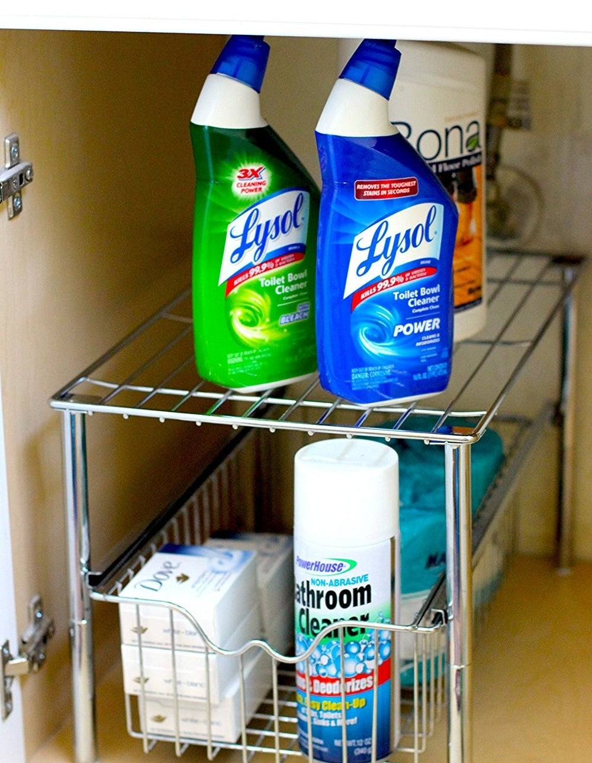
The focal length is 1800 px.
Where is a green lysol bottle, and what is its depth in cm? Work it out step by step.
Location: (248, 234)
Opposite edges: (237, 35), (261, 389)
Apparent size = √((261 − 237)² + (389 − 35)²) = 355 px
Physical size ≈ 24.2 cm
Distance = focal length × physical size ÷ apparent size = 1800 × 24.2 ÷ 355 = 122.7 cm
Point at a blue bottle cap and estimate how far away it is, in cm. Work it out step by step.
Location: (374, 66)
Opposite edges: (353, 81), (396, 41)
Apparent size = √((396 − 353)² + (81 − 41)²) = 59 px
Physical size ≈ 3.8 cm
Distance = focal length × physical size ÷ apparent size = 1800 × 3.8 ÷ 59 = 115.9 cm
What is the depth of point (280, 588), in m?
1.341
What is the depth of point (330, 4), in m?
1.066
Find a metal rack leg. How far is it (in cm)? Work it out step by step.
Location: (566, 428)
Opposite edges: (563, 572), (570, 268)
Apparent size = √((570 − 563)² + (572 − 268)²) = 304 px
Physical size ≈ 26.6 cm
Distance = focal length × physical size ÷ apparent size = 1800 × 26.6 ÷ 304 = 157.5 cm
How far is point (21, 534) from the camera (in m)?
1.231
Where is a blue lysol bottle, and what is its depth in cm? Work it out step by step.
Location: (379, 247)
Opposite edges: (364, 39), (391, 400)
Apparent size = √((391 − 364)² + (400 − 39)²) = 362 px
Physical size ≈ 23.7 cm
Distance = focal length × physical size ÷ apparent size = 1800 × 23.7 ÷ 362 = 117.8 cm
